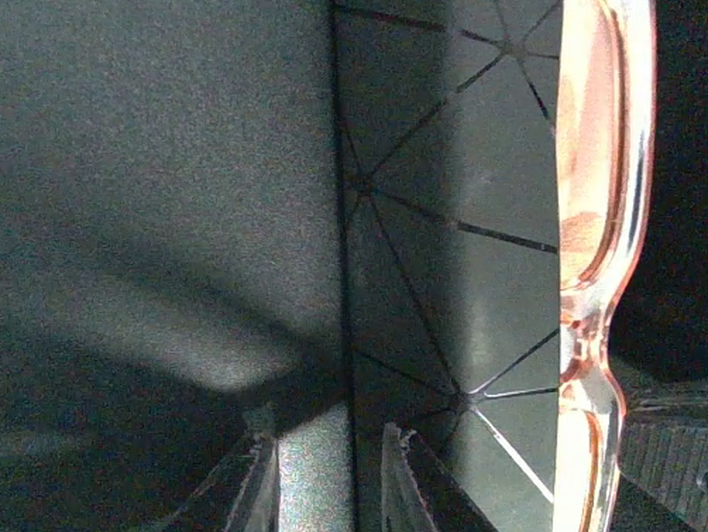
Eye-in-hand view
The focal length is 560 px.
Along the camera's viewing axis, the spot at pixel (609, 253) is 4.3in out.
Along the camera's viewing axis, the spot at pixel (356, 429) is 4.2in out.
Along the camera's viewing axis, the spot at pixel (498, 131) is 3.2in out.
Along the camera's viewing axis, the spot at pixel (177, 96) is 3.1in out.
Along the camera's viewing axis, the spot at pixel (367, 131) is 3.5in out.
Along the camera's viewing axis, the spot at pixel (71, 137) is 2.8in out.
